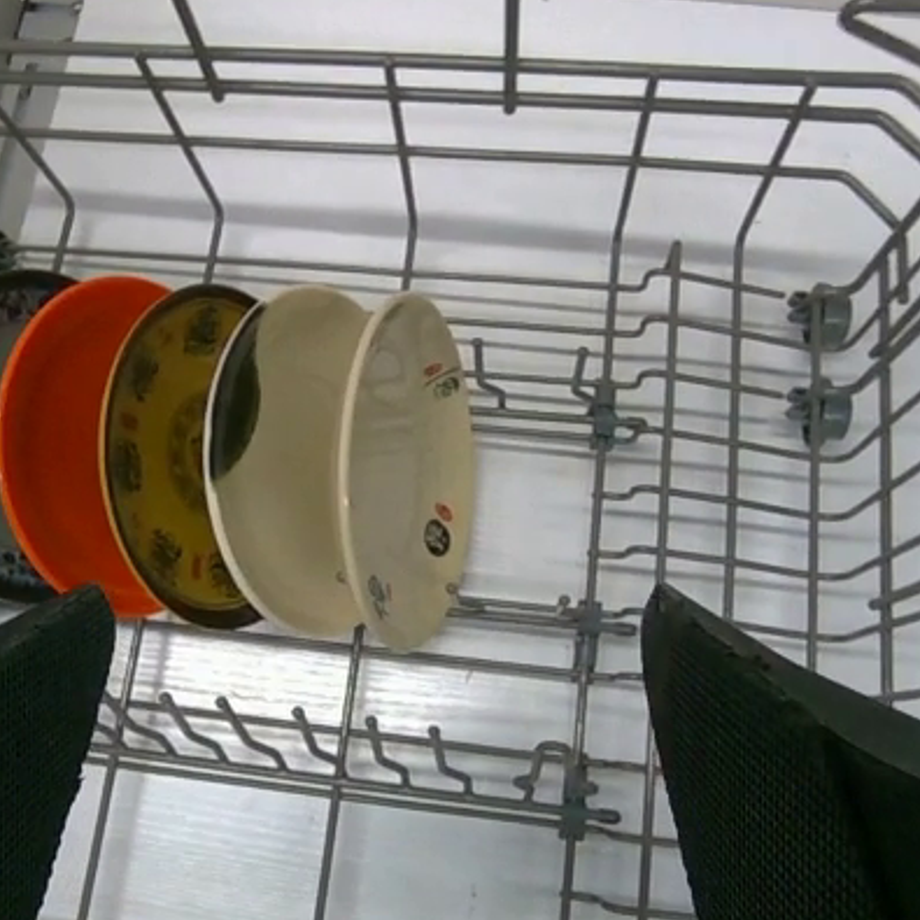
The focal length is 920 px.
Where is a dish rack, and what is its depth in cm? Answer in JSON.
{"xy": [352, 841], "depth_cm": 43.7}
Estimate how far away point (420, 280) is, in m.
0.52
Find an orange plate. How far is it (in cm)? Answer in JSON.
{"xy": [47, 411], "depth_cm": 37.3}
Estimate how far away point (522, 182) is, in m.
0.53
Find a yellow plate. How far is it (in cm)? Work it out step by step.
Location: (171, 348)
Edge pixels: (177, 292), (179, 616)
Apparent size = √((179 − 177)² + (616 − 292)²) = 324 px
True size ≈ 13.3 cm
Distance = focal length × true size / apparent size = 920 × 13.3 / 324 = 37.8 cm
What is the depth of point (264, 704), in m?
0.46
